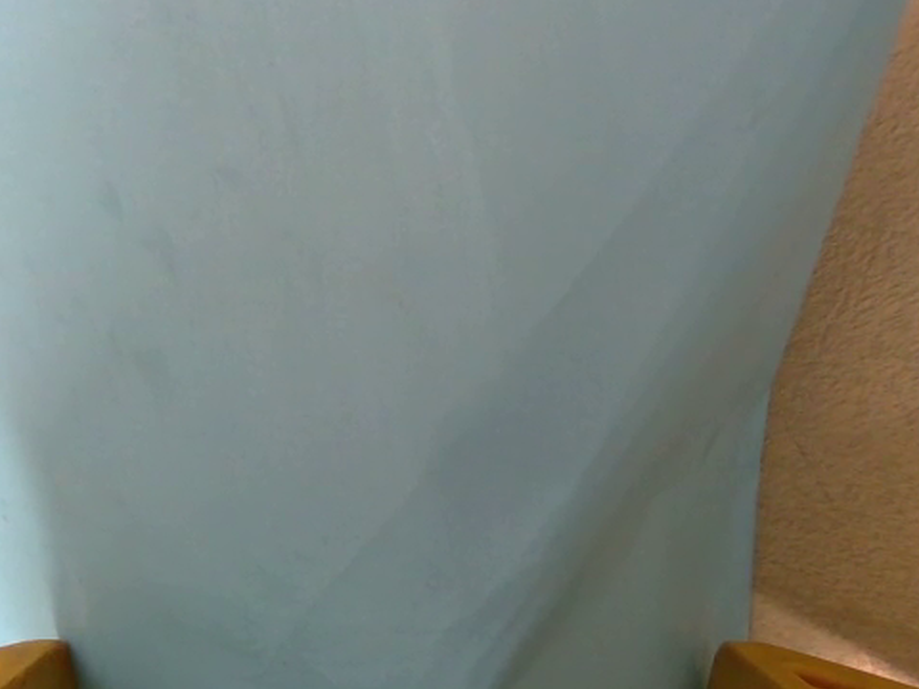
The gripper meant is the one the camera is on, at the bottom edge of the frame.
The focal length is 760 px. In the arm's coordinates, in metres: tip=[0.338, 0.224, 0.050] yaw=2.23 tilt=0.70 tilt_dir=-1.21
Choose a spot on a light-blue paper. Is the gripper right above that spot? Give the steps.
Light-blue paper: pixel (203, 276)
Spot straight below the gripper: (393, 676)
Gap right in the image: about -0.016 m
Gap up in the image: about 0.049 m
Image right, in the arm's axes = (cos(yaw), sin(yaw)) = (cos(2.23), sin(2.23)) = (-0.612, 0.790)
Image up, in the arm's axes = (-sin(yaw), cos(yaw)) = (-0.790, -0.612)
Move = gap right * image right + gap up * image up = -0.016 * (-0.612, 0.790) + 0.049 * (-0.790, -0.612) = (-0.029, -0.043) m
Goal = tip + move = (0.338, 0.224) + (-0.029, -0.043) = (0.309, 0.181) m
Length of the move = sqrt((-0.029)^2 + (-0.043)^2) = 0.052 m
Lined up (within 0.02 m)? 0.052 >= 0.02, so no
